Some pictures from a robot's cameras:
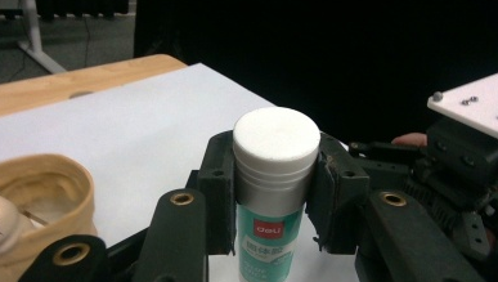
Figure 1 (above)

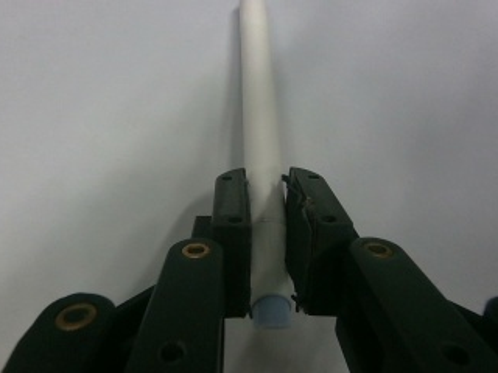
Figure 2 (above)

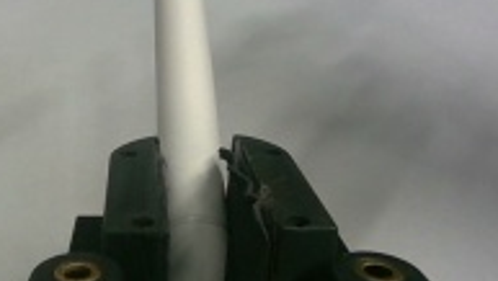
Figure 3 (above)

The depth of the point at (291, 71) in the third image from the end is 106.9 cm.
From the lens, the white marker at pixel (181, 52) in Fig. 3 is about 10.5 cm away.
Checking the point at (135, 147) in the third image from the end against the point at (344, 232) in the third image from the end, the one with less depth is the point at (344, 232) in the third image from the end.
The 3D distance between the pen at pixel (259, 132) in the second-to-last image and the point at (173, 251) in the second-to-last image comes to 4.6 cm.
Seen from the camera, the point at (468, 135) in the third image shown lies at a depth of 31.4 cm.
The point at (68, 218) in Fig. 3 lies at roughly 19.2 cm from the camera.
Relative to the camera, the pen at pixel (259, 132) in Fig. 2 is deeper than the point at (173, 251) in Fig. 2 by 3.0 cm.
